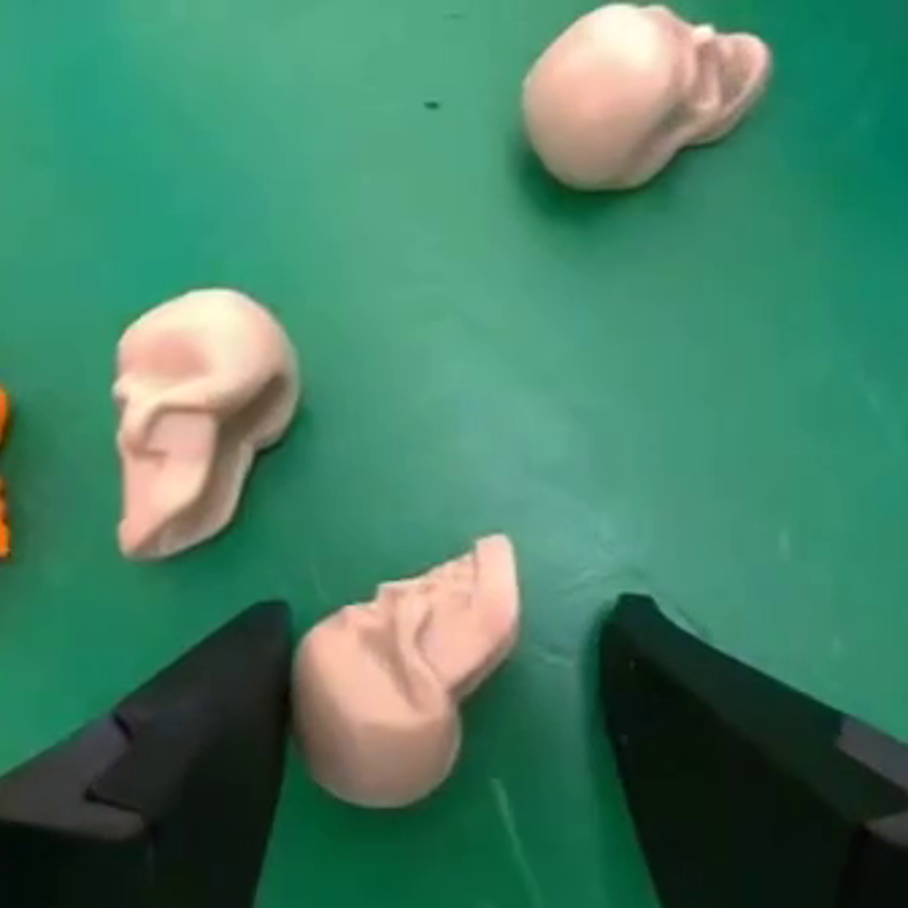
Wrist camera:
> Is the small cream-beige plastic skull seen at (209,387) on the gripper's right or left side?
From what I can see, left.
